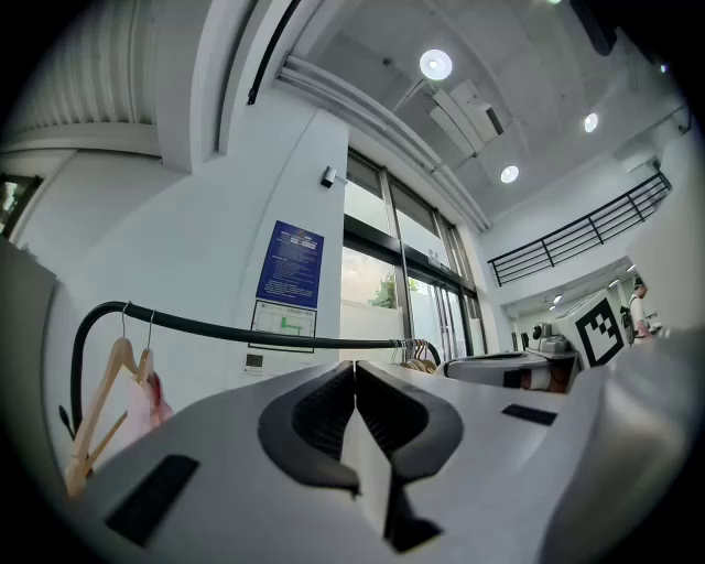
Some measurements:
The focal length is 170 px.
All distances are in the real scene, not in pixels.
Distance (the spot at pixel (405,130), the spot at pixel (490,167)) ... 2.89 metres.
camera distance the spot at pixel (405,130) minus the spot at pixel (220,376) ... 1.79 metres.
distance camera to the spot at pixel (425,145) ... 2.53 metres.
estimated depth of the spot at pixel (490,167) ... 3.16 metres.
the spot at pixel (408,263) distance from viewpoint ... 2.02 metres.
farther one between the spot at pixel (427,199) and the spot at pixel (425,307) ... The spot at pixel (427,199).
